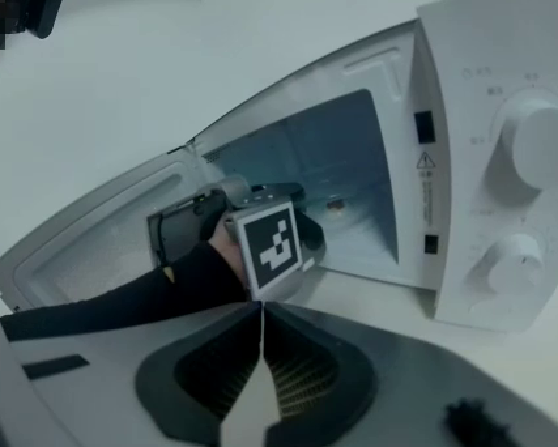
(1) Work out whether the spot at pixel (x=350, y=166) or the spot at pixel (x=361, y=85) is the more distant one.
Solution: the spot at pixel (x=350, y=166)
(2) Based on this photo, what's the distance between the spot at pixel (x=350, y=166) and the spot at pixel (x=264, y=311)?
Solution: approximately 40.5 centimetres
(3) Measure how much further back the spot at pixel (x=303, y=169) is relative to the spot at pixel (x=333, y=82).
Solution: approximately 37.4 centimetres
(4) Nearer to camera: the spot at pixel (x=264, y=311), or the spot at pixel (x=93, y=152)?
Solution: the spot at pixel (x=264, y=311)
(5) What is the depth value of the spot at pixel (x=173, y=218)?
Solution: approximately 17.4 centimetres
